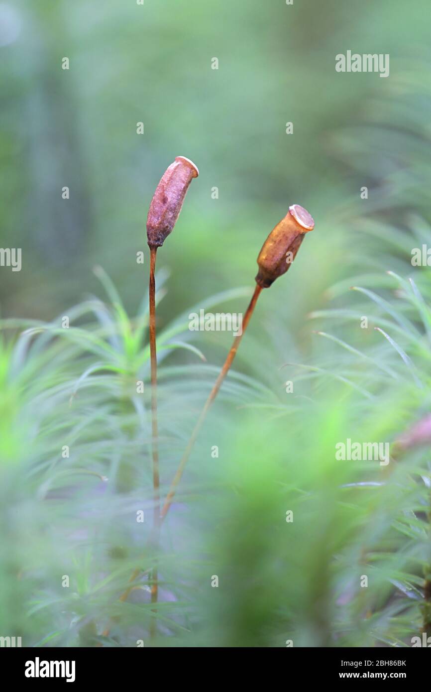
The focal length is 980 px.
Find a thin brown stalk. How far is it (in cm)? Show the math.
Location: (154, 432)
Edge pixels: (152, 247), (154, 634)
Size in pixels = √((154 − 152)² + (634 − 247)²) = 387 px
Actual size ≈ 1.9 cm
Depth = focal length × actual size / size in pixels = 980 × 1.9 / 387 = 4.8 cm
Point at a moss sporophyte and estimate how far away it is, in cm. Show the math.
Location: (157, 236)
Edge pixels: (154, 634), (177, 156)
Size in pixels = √((177 − 154)² + (634 − 156)²) = 479 px
Actual size ≈ 2.4 cm
Depth = focal length × actual size / size in pixels = 980 × 2.4 / 479 = 4.9 cm
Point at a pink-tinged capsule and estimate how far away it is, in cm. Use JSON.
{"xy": [168, 200], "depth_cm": 4.9}
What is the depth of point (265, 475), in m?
0.043
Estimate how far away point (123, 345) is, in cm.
6.1
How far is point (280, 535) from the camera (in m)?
0.044
